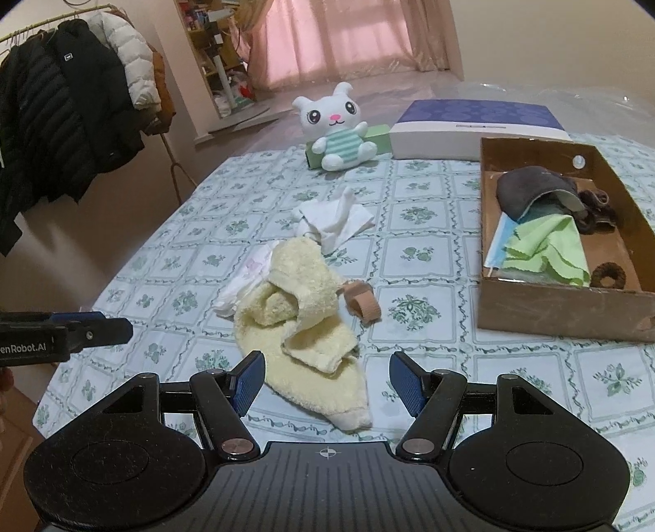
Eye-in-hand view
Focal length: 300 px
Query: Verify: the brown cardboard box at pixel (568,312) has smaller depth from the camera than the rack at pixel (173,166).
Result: yes
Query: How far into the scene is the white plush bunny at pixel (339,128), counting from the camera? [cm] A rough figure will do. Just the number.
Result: 55
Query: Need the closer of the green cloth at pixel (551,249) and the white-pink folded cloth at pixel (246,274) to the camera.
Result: green cloth
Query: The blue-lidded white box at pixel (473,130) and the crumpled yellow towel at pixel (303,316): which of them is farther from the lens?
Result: blue-lidded white box
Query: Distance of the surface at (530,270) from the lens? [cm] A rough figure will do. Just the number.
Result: 27
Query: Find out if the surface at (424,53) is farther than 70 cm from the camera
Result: yes
